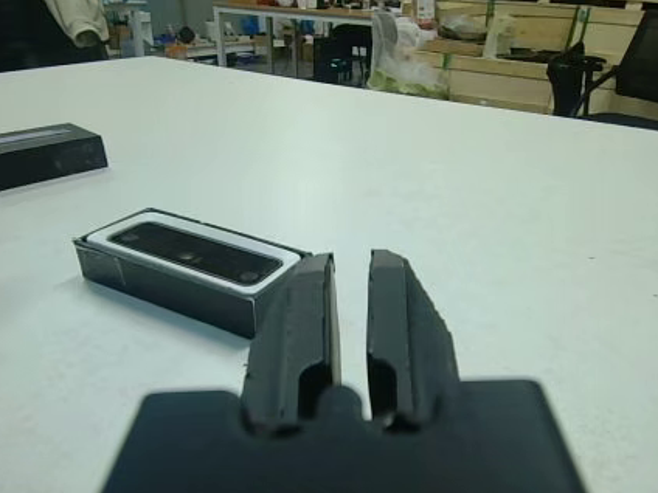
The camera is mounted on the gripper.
- distance from pixel x=613, y=355 to pixel x=453, y=2? Give it in m. Number only.
= 2.964
- distance from pixel x=214, y=189 to pixel x=534, y=129? Give it in m. Number only.
= 0.389
- distance from pixel x=72, y=262 to pixel x=488, y=70? Give it in m. Number only.
= 2.622
- How far away does pixel x=534, y=129 sit from the point where this was shot? Give it in m. Number only.
= 0.541
- From the camera, how far is pixel x=488, y=70? Give it in m. Number only.
= 2.490
- Distance of pixel x=453, y=2 from the lens? Give it in m. Number only.
= 2.712
- Pixel x=72, y=262 — depth? Give it in m. Number only.
= 0.250
